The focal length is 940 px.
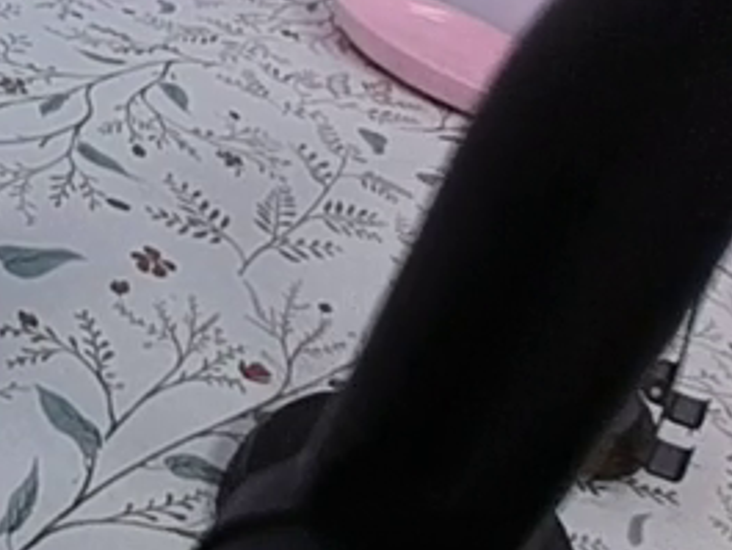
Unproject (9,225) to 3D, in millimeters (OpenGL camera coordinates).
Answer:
(-125, 17, -314)

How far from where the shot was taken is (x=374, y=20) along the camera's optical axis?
69.6cm

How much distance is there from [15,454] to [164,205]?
0.157 m

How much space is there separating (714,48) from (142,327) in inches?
10.78

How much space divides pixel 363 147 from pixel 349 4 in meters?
0.211

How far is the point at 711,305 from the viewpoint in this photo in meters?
0.542

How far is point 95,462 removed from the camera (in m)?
0.246

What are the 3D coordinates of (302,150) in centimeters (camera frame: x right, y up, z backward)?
(-3.2, 6.3, -47.3)

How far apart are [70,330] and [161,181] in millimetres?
115

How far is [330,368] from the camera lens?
0.331 metres

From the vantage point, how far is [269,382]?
30.8 centimetres

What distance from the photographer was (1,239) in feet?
1.007

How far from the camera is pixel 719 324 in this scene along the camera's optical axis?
52.5 centimetres

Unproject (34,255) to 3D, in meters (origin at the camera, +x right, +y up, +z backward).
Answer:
(-0.113, 0.006, -0.308)

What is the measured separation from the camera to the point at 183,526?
0.242m

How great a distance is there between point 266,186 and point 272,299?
0.290ft

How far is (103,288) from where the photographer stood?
310mm
